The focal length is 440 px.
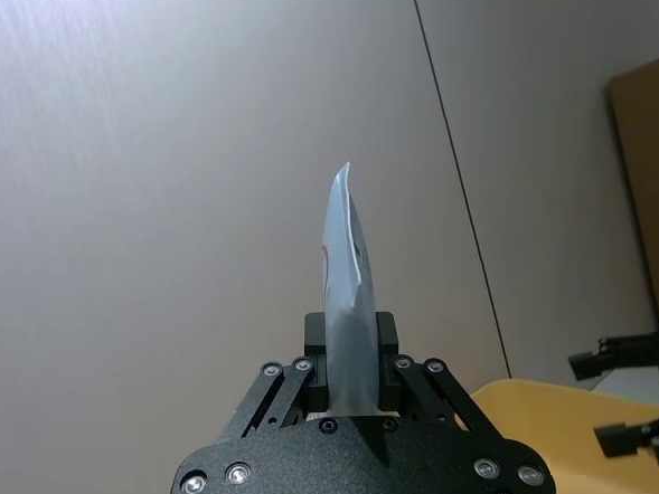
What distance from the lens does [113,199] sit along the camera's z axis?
388 millimetres

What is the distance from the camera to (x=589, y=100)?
0.770 meters

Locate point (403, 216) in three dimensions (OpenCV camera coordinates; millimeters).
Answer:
(94, -39, 556)

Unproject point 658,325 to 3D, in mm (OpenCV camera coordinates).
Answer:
(649, 155, 852)

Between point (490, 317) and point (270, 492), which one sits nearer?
point (270, 492)

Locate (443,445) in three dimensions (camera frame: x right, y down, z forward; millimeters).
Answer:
(30, 53, 116)

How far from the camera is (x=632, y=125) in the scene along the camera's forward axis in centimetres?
77.4

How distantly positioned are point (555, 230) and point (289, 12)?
1.716ft

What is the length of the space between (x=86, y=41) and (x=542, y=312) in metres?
0.684

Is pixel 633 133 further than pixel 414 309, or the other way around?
pixel 633 133

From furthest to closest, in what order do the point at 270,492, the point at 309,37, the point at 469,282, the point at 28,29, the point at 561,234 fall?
the point at 561,234, the point at 469,282, the point at 309,37, the point at 28,29, the point at 270,492

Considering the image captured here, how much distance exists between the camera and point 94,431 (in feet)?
1.195

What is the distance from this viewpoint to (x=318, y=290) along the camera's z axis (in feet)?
1.594

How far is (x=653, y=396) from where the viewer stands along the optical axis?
2.196 ft

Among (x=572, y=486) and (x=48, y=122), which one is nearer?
(x=48, y=122)

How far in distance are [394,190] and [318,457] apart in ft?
1.515

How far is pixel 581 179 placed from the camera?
2.459 ft

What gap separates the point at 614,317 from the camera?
780 mm

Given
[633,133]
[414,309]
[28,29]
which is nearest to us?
[28,29]

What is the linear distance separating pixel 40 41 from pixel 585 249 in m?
0.800

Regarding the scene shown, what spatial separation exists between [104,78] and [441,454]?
16.33 inches

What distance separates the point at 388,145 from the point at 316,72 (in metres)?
0.126

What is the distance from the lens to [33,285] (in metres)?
0.350
